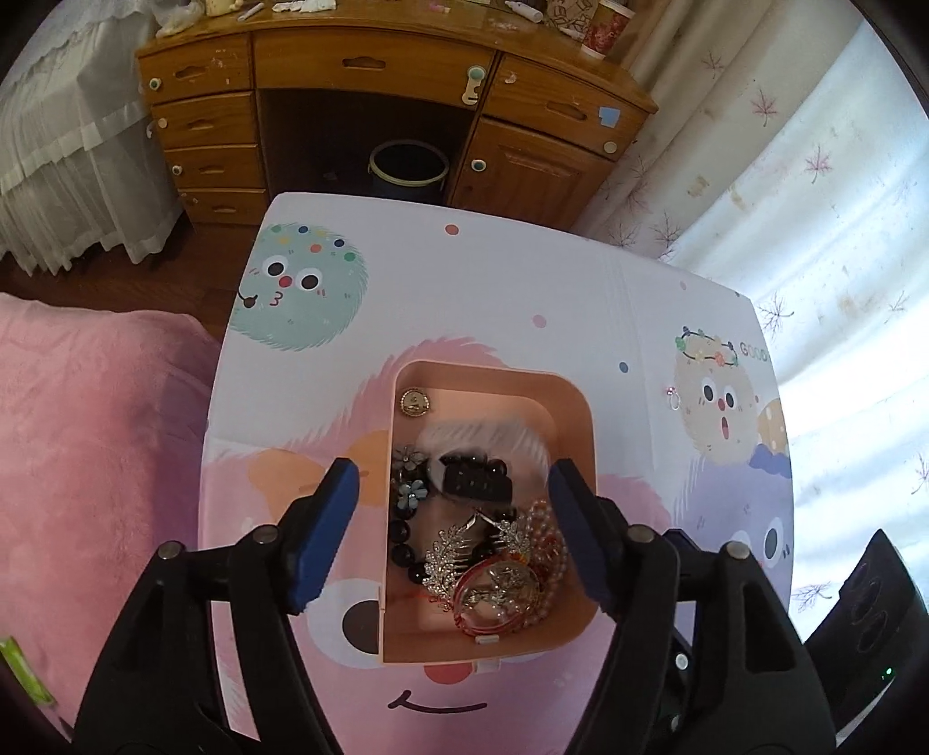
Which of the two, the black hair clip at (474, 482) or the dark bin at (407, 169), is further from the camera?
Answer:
The dark bin is more distant.
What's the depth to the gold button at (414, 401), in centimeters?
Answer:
23.9 centimeters from the camera.
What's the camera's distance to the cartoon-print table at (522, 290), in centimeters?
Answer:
Roughly 30.5 centimeters from the viewpoint.
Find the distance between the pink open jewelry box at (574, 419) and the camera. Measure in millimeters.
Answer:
It's roughly 235 millimeters from the lens.
